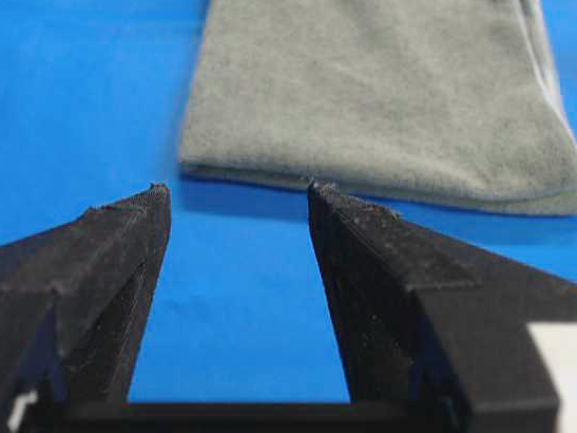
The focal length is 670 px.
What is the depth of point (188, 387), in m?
0.314
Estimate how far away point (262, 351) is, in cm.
32.7
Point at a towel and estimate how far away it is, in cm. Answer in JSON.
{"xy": [377, 74], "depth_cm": 43.9}
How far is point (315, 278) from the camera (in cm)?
35.5
